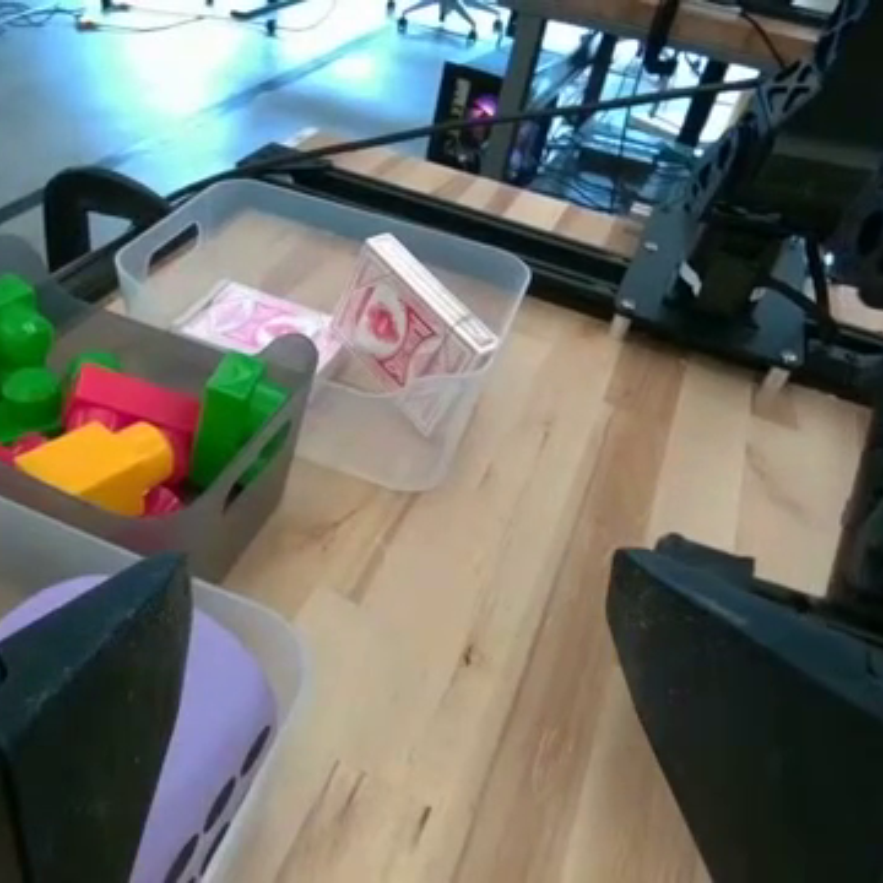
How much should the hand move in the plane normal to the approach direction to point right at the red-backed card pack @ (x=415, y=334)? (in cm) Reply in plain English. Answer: The sideways and vertical offset from the gripper's axis to the red-backed card pack @ (x=415, y=334) is 2.8 centimeters right and 3.2 centimeters down.
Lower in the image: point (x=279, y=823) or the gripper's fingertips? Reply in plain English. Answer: Point (x=279, y=823) is lower in the image.
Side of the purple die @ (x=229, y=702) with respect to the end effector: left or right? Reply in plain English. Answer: Relative to the gripper, the purple die @ (x=229, y=702) is on the left.
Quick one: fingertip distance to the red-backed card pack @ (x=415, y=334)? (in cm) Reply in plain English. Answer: The red-backed card pack @ (x=415, y=334) sits 32.5 centimeters from the gripper's fingertips.
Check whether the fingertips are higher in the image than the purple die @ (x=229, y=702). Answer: Yes.
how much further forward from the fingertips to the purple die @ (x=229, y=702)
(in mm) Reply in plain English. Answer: The axial distance from the jaws to the purple die @ (x=229, y=702) is 88 millimeters.
